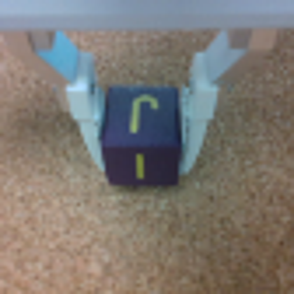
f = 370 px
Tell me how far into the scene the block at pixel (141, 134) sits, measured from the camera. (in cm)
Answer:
18.1
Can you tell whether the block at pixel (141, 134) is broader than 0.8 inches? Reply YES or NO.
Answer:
YES
